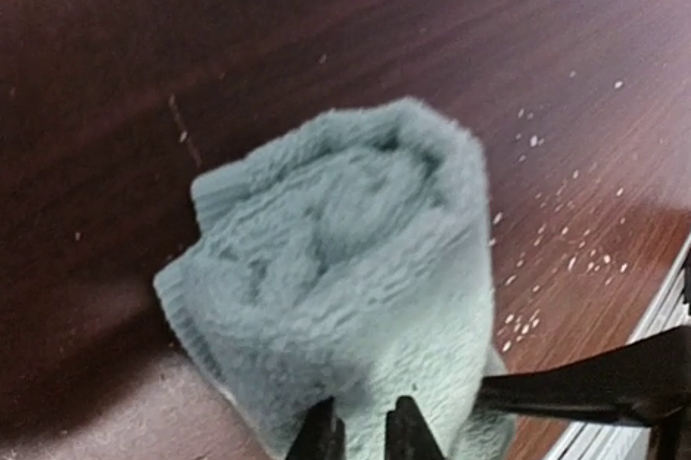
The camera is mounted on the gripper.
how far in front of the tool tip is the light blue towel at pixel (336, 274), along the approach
~0.6 centimeters
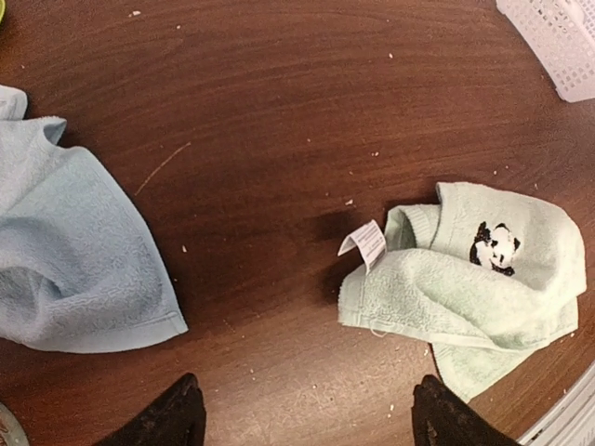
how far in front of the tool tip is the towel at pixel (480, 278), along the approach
~9.7 centimeters
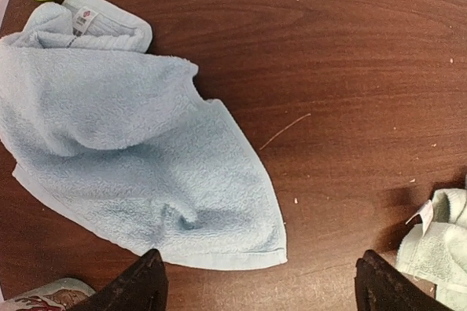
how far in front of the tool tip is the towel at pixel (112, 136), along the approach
~10.3 centimeters
